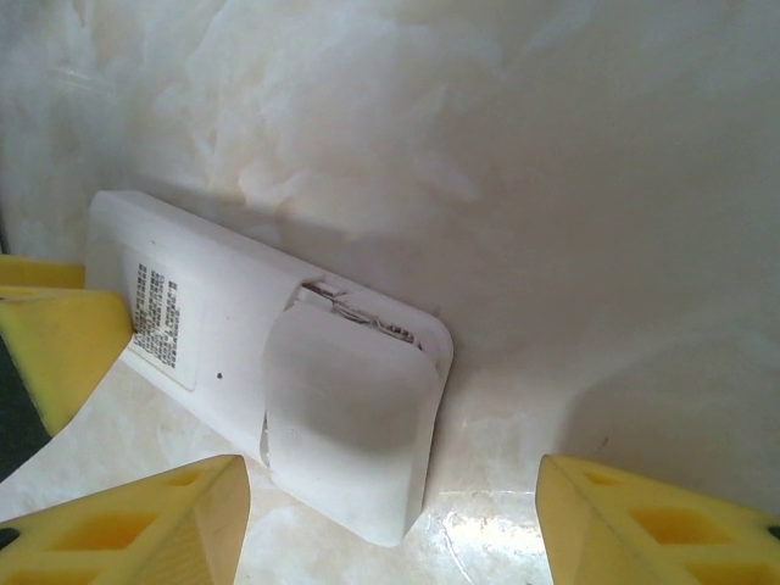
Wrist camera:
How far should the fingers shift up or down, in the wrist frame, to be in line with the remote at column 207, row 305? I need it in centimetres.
up by 1.7 centimeters
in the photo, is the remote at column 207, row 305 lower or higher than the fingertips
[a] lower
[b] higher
[b]
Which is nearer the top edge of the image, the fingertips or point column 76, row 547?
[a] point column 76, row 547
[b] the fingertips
[b]
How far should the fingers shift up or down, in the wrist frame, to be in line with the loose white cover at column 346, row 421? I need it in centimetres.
up by 0.5 centimeters
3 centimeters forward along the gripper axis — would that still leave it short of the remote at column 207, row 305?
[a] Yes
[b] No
[a]
